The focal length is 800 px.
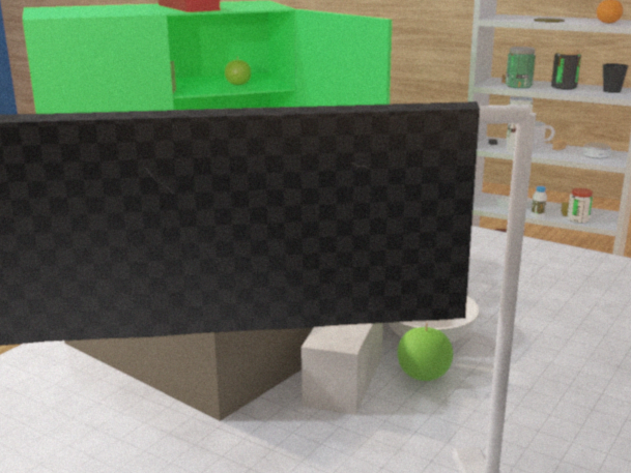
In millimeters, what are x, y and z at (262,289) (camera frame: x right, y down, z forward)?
(-43, 43, 653)

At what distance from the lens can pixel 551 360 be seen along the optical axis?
1039 millimetres

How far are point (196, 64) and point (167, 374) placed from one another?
1817 mm

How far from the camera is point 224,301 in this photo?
0.65 meters

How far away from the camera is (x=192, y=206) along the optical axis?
623mm

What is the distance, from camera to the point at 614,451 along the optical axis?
0.86 meters

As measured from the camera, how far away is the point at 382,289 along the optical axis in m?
0.67

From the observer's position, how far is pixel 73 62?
2.19 metres

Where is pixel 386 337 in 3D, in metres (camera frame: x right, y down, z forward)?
(0.099, 0.141, 1.101)

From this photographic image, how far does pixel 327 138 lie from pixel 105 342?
21.17 inches

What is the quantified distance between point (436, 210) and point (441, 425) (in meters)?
0.35

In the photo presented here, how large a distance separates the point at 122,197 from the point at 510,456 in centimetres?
50.4

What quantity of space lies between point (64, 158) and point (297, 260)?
0.20 m

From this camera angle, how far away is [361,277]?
0.66 meters

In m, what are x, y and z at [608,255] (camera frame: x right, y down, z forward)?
(0.508, 0.032, 1.375)

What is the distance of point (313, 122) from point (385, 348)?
0.53 meters

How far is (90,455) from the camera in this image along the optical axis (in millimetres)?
857

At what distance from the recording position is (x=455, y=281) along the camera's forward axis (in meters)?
0.67
